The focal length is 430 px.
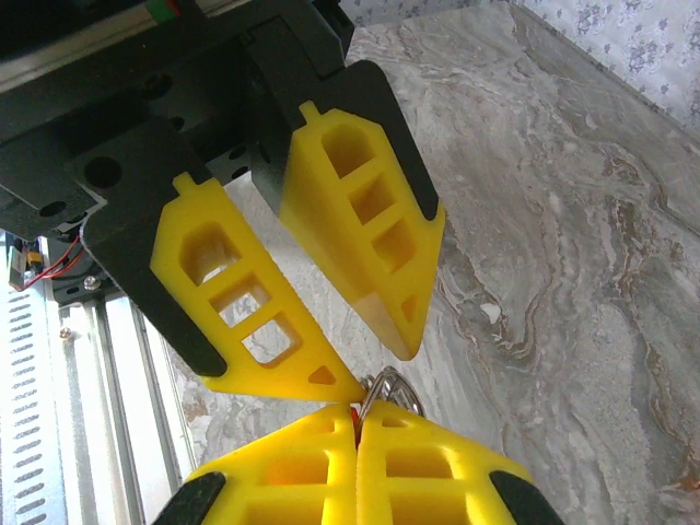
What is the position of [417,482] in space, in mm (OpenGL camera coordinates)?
(9, -32, -61)

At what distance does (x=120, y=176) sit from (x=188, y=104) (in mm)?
23

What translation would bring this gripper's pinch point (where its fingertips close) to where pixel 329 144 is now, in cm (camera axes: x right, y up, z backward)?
(-0.6, 6.1, -0.1)

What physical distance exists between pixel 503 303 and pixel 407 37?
49.1cm

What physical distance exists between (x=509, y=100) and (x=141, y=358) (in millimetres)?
569

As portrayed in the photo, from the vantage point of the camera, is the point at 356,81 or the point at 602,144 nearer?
the point at 356,81

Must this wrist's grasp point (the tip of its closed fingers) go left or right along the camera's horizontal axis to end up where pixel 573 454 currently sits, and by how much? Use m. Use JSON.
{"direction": "right", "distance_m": 0.180}

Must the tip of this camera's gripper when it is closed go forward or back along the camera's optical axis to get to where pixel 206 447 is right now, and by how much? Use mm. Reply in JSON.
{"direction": "forward", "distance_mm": 239}

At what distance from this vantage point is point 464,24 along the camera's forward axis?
2.370ft

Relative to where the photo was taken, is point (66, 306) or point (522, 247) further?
point (522, 247)

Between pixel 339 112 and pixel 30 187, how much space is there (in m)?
0.064

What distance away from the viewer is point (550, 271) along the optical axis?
0.444 meters

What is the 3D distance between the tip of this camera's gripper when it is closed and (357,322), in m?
0.308

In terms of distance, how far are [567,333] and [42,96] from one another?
432 mm

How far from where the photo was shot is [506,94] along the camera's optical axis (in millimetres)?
615

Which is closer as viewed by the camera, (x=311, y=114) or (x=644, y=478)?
(x=311, y=114)

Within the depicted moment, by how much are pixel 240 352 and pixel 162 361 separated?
12.72 inches

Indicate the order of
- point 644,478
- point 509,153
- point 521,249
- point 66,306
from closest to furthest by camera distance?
point 644,478 → point 66,306 → point 521,249 → point 509,153

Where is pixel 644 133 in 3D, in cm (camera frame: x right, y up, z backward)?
(40.4, 17.8, -58.3)

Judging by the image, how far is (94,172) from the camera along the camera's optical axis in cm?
8.0

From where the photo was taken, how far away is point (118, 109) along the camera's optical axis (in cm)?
8.1

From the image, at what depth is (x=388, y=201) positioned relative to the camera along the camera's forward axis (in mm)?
100

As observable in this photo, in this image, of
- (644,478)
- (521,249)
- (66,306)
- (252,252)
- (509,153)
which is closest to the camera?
(252,252)

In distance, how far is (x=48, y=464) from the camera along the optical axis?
1.053 ft

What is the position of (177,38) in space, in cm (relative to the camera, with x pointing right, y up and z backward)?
(-3.3, 4.3, -8.1)

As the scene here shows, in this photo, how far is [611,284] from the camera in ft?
1.440

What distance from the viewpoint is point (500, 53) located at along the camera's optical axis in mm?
679
